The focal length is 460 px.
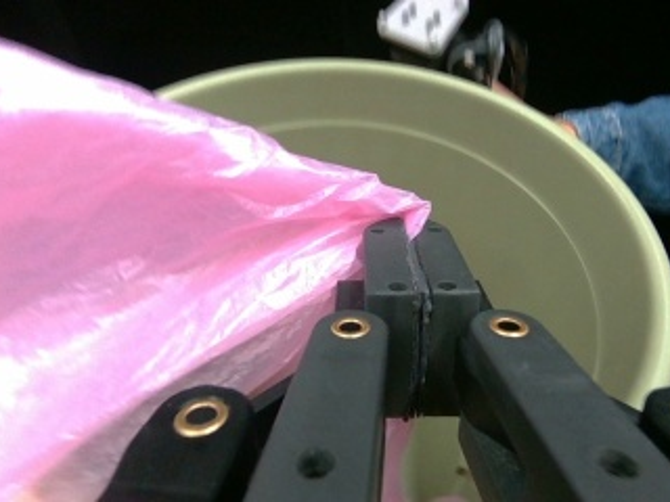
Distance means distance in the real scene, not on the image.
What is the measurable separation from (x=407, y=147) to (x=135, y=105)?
0.153m

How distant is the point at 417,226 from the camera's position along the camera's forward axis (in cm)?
12.0

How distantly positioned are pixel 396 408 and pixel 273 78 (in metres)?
0.184

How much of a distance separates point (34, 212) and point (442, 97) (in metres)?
0.173

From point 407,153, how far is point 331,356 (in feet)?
0.620

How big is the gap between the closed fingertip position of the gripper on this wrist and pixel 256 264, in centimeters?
4.7

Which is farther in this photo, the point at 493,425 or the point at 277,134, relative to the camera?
the point at 277,134

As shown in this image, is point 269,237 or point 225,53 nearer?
point 269,237

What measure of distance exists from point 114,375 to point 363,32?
1188mm

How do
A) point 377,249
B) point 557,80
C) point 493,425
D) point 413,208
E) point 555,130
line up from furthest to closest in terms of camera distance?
point 557,80 → point 555,130 → point 413,208 → point 377,249 → point 493,425

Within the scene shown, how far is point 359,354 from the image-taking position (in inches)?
2.67

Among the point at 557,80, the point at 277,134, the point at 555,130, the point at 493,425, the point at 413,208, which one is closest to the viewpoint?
the point at 493,425

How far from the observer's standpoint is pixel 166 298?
13.3cm

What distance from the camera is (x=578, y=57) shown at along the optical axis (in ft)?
3.723

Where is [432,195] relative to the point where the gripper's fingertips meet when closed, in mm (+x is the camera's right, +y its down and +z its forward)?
(35, -32, 134)

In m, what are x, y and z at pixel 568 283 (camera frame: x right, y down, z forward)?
(0.098, 0.014, 0.184)

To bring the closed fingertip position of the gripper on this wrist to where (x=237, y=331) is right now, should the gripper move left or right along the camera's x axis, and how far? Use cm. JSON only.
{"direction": "left", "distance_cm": 4.3}

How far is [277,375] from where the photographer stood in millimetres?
128

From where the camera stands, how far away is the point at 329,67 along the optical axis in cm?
22.5

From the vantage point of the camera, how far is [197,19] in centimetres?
114.0

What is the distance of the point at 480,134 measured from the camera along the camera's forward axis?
214 mm

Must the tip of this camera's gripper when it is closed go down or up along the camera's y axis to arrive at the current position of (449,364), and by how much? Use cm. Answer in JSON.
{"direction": "down", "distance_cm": 1.9}

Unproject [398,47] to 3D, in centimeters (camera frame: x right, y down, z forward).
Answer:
(4.5, -14.3, 31.5)

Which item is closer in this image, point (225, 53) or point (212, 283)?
point (212, 283)

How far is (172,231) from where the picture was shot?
134mm

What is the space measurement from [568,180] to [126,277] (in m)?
0.167

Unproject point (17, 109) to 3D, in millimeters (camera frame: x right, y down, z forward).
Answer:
(-70, -31, 104)
